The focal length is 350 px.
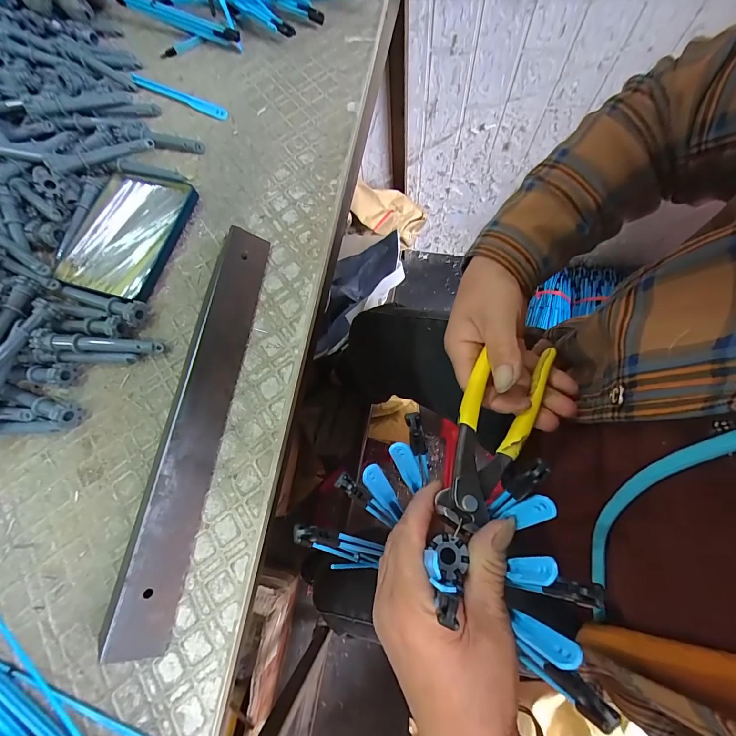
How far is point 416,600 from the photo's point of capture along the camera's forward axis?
17.4 centimetres

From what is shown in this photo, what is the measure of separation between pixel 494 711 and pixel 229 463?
213 mm

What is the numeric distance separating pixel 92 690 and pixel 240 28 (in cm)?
62.6

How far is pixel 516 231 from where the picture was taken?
0.887ft

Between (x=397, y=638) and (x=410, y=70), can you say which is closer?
(x=397, y=638)

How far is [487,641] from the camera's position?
16.9cm

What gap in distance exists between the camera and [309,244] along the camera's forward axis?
0.320m

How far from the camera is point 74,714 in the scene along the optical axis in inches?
8.83

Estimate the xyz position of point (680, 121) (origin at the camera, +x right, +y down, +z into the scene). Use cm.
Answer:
(21.2, -16.7, 23.8)

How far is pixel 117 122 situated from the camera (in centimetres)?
36.4

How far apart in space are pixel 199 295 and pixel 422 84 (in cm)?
67.0

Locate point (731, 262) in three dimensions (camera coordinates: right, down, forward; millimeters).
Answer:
(181, -52, 175)

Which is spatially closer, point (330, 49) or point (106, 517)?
point (106, 517)

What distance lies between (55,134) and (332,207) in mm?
310

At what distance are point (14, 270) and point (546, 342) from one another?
53.3 centimetres

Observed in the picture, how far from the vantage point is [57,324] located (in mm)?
305

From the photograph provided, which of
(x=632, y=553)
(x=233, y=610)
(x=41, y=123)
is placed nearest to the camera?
(x=632, y=553)

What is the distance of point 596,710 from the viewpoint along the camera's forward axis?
116mm

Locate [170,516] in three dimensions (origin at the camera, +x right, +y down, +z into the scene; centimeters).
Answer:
(-13.7, 10.3, 24.4)

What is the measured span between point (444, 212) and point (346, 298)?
1.204ft

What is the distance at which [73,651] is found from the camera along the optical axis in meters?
0.239

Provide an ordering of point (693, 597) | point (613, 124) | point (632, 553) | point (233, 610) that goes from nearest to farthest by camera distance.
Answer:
point (693, 597) < point (632, 553) < point (233, 610) < point (613, 124)

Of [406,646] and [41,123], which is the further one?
[41,123]
